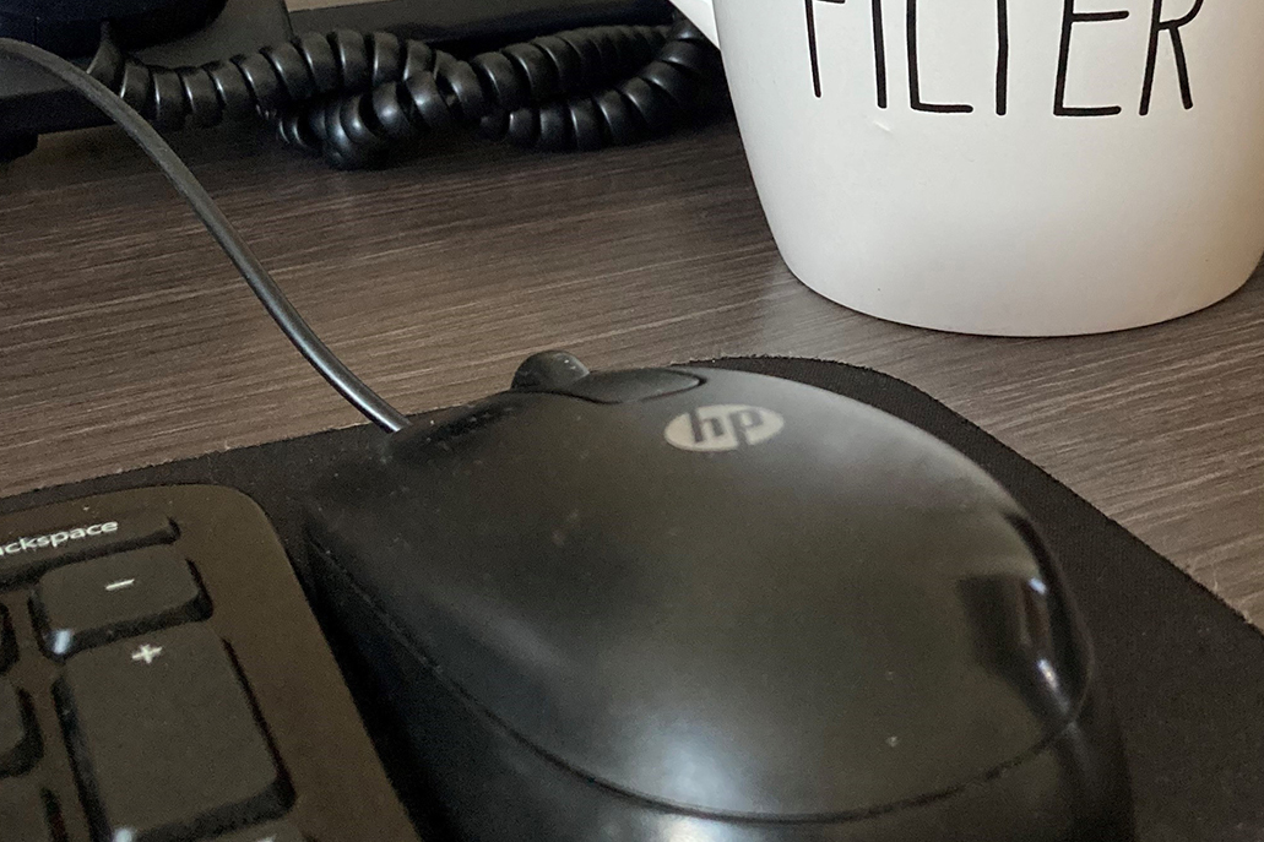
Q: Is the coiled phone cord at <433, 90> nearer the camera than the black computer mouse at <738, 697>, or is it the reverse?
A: the black computer mouse
